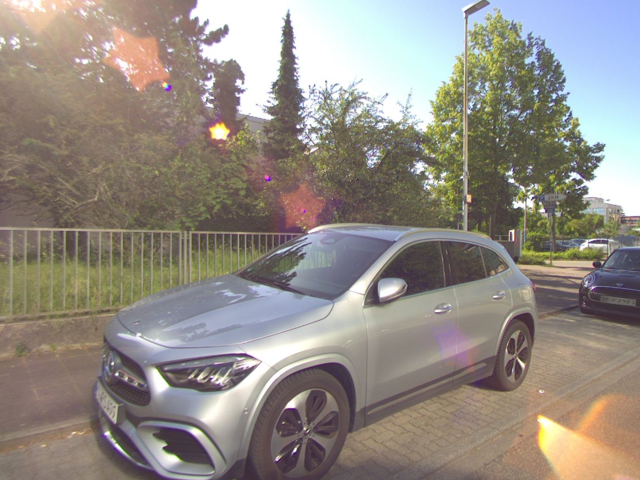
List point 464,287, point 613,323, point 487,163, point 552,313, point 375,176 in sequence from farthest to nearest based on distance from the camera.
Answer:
point 487,163
point 375,176
point 552,313
point 613,323
point 464,287

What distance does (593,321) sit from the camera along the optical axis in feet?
25.7

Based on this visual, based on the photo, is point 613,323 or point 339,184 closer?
point 613,323

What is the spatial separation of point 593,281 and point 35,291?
9.75 metres

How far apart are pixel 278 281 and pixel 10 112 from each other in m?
6.98

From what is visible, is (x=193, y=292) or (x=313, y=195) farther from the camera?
(x=313, y=195)

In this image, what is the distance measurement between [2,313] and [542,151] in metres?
22.1

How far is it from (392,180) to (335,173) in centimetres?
216

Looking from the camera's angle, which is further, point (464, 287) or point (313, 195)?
point (313, 195)

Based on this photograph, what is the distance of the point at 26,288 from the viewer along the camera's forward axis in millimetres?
5771

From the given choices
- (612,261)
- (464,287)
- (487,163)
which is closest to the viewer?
(464,287)

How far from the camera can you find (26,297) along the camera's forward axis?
5.74m

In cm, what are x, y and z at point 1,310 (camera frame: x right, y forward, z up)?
(-384, 537, -82)

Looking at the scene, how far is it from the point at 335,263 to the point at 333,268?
0.06 meters

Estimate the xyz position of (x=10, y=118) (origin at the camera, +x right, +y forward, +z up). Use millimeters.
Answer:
(-5360, 7725, 2035)

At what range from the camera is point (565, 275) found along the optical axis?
1479 centimetres

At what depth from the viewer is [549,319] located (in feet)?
25.8

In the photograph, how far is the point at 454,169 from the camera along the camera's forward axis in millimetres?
25053

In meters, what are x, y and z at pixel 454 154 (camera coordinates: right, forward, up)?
(7.56, 23.55, 4.61)

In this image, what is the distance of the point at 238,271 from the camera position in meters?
4.01

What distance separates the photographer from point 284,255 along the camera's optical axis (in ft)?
13.8

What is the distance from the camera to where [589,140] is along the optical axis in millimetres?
26570

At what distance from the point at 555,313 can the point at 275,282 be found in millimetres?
7372
